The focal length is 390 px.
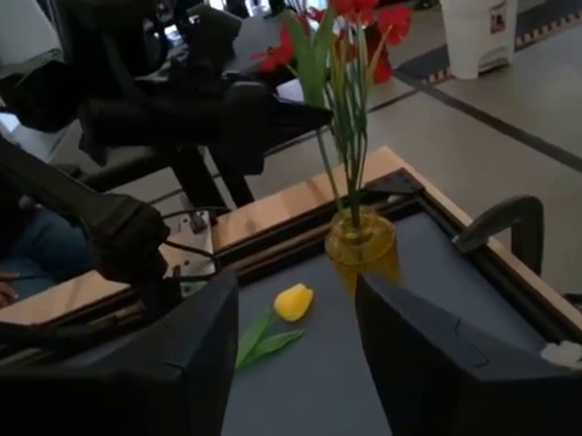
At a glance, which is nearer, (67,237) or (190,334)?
(190,334)

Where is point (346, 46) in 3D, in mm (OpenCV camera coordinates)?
(45, -143, 331)

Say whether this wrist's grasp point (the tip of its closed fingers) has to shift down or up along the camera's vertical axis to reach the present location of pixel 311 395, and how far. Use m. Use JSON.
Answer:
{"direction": "down", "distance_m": 0.150}

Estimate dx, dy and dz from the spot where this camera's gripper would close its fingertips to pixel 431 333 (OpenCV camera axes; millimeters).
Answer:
(22, 2, -38)

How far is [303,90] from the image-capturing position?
35.2 centimetres

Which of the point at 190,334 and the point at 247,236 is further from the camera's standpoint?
the point at 247,236

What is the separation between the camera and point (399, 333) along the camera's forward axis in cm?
8.2

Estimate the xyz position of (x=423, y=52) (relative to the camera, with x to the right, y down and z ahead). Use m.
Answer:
(1.038, -1.304, 3.175)

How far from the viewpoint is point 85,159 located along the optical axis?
3.001ft

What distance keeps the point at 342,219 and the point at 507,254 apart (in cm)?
17.1

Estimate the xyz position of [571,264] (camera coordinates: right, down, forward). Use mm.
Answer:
(929, 155, 1366)

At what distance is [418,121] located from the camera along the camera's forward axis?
7.806ft

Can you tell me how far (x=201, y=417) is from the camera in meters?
0.071

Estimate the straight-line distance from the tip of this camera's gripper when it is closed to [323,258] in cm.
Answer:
40.6

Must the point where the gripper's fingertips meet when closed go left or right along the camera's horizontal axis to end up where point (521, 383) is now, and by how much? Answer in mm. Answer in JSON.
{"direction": "right", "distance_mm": 26}

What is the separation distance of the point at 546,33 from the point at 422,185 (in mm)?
2943

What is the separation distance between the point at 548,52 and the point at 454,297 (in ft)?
9.095

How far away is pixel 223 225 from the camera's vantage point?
63.6 cm

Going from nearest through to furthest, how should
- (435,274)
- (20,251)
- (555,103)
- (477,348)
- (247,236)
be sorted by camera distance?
(477,348), (435,274), (247,236), (20,251), (555,103)

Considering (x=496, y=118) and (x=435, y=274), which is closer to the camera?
(x=435, y=274)

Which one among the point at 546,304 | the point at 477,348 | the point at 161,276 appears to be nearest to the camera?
the point at 477,348

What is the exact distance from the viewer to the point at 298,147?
252.9cm

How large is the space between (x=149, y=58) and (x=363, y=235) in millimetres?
247

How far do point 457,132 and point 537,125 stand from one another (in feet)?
1.169

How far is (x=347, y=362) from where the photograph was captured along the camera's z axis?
39.0cm

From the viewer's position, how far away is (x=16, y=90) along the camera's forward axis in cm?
31.0
